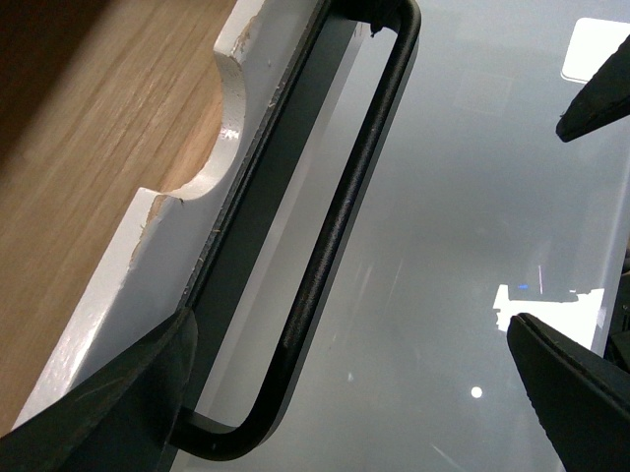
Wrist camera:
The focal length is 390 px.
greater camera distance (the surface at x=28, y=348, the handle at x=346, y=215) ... the surface at x=28, y=348
